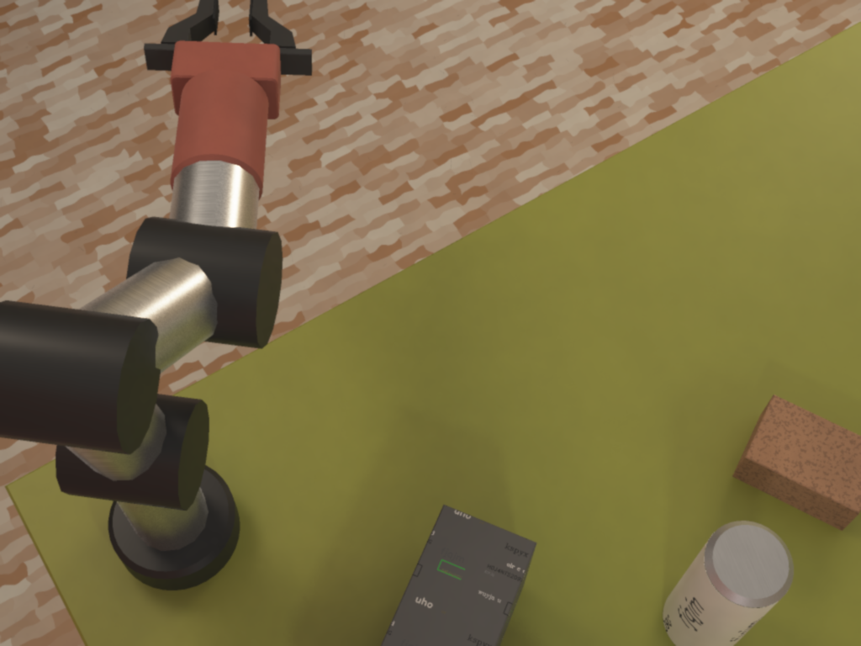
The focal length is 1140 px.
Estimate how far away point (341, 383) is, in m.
0.878
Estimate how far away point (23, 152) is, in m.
1.860
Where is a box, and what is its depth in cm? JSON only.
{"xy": [805, 463], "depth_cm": 81.1}
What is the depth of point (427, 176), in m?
1.852
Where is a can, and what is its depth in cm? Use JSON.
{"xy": [728, 586], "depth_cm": 66.8}
